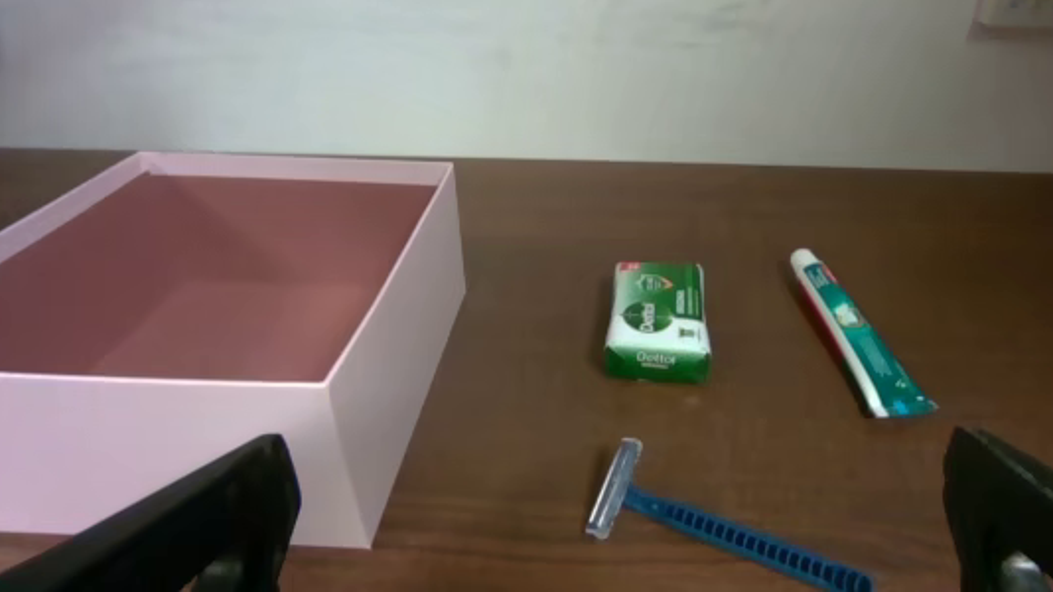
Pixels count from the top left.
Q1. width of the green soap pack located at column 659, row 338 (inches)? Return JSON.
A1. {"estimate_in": 2.1}

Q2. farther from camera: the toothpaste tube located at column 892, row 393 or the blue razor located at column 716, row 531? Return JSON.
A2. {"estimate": "toothpaste tube"}

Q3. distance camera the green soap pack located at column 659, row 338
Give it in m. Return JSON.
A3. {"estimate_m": 0.347}

